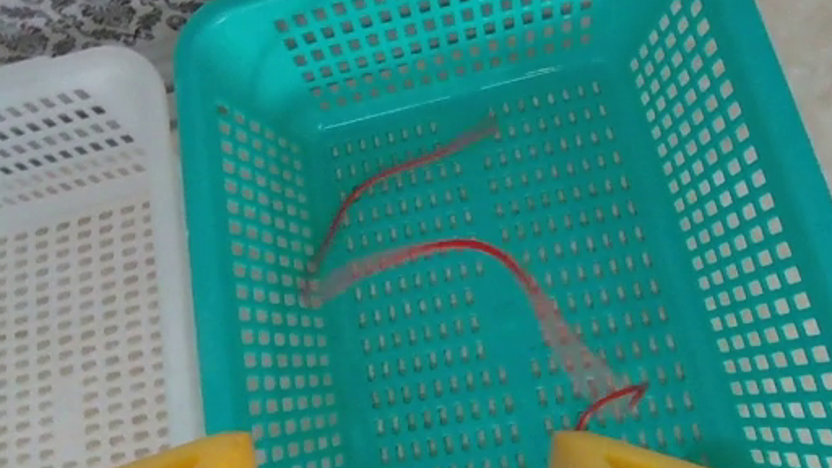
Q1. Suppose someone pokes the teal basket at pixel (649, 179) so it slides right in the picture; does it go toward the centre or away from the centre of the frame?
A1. away from the centre

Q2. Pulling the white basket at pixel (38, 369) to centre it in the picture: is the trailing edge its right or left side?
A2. left

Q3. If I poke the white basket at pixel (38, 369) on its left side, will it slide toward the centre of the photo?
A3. yes

